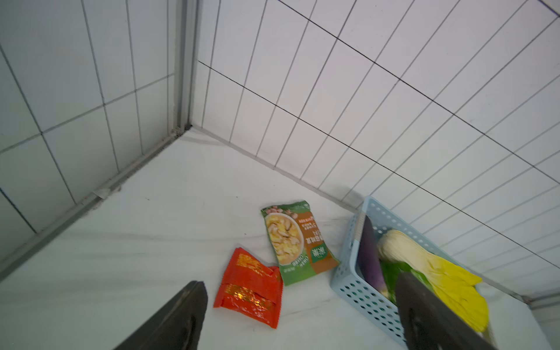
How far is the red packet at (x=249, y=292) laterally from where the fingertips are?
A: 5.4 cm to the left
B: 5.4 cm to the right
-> A
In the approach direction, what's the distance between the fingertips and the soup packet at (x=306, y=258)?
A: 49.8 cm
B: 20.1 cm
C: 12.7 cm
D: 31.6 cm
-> B
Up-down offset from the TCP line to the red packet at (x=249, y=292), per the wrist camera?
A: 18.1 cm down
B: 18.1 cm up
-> A
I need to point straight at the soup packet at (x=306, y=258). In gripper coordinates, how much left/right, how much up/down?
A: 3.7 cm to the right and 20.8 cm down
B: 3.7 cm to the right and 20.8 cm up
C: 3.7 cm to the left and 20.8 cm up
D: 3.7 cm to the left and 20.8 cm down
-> A
